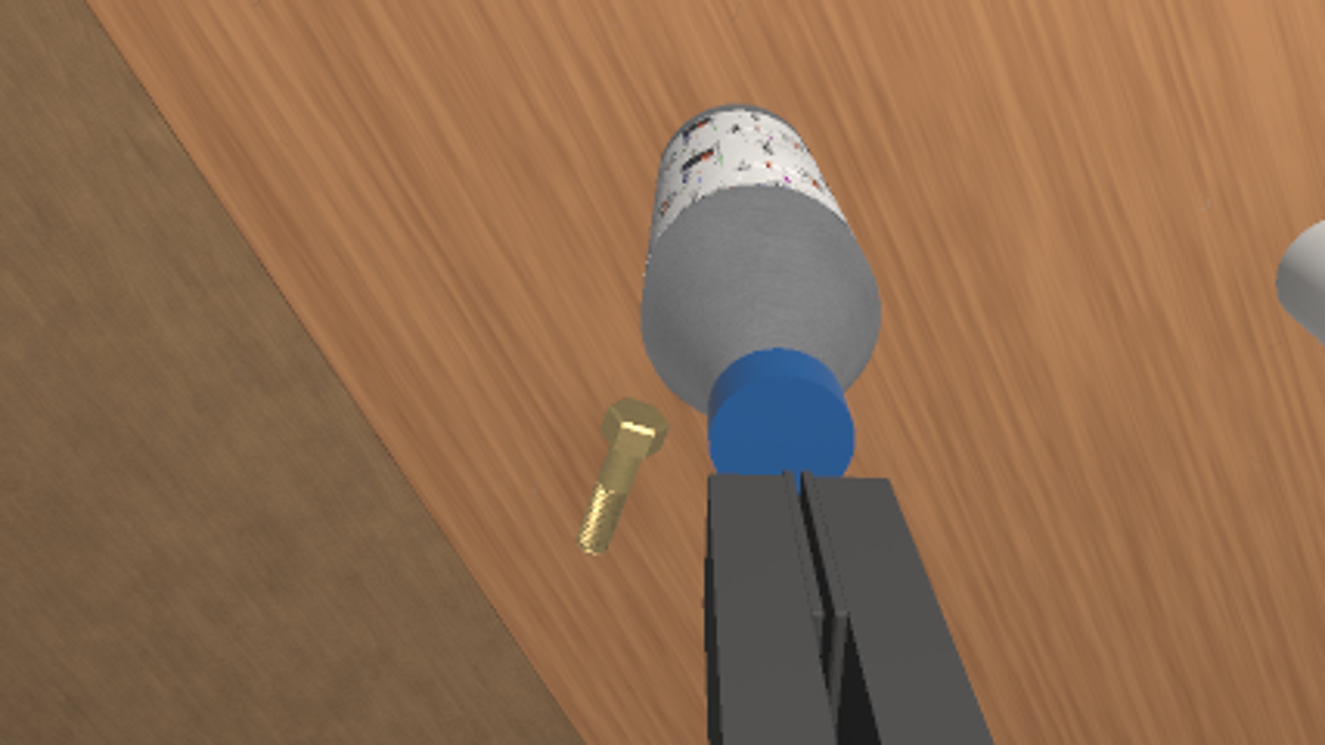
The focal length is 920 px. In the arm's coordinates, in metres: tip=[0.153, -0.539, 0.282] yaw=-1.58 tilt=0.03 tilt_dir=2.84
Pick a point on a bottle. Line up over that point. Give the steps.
Bottle: pixel (758, 296)
Spot straight below the gripper: (718, 92)
Offset right in the image ≈ 0.005 m
Offset up in the image ≈ -0.018 m
Image right, in the arm's axes = (cos(yaw), sin(yaw)) = (cos(-1.58), sin(-1.58)) = (-0.009, -1.000)
Image up, in the arm's axes = (-sin(yaw), cos(yaw)) = (1.000, -0.009)
Move = offset right × image right + offset up × image up = 0.005 × (-0.009, -1.000) + (-0.018) × (1.000, -0.009) = (-0.018, -0.005) m
Target = tip + move = (0.153, -0.539) + (-0.018, -0.005) = (0.135, -0.544) m
Distance to move = √((-0.018)² + (-0.005)²) = 0.019 m
Lined up before moving (within 0.02 m)? 0.019 < 0.02, so yes
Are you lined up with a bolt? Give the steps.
Bolt: pixel (631, 442)
Spot straight below the gripper: (718, 92)
Offset right in the image ≈ -0.032 m
Offset up in the image ≈ -0.146 m
Image right, in the arm's axes = (cos(yaw), sin(yaw)) = (cos(-1.58), sin(-1.58)) = (-0.009, -1.000)
Image up, in the arm's axes = (-sin(yaw), cos(yaw)) = (1.000, -0.009)
Move = offset right × image right + offset up × image up = -0.032 × (-0.009, -1.000) + (-0.146) × (1.000, -0.009) = (-0.146, 0.033) m
Target = tip + move = (0.153, -0.539) + (-0.146, 0.033) = (0.007, -0.506) m
Distance to move = √((-0.146)² + 0.033²) = 0.150 m
Lined up (within 0.02 m)? 0.150 ≥ 0.02, so no
